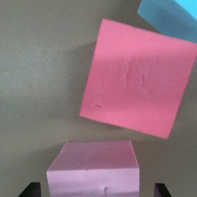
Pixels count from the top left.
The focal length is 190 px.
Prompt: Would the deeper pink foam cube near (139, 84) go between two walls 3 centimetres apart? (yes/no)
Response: no

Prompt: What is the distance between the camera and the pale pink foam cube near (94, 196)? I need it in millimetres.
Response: 135 millimetres

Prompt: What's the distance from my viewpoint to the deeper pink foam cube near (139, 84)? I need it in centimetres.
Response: 11.7 centimetres

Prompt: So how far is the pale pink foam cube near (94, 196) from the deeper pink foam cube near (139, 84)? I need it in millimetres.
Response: 83 millimetres

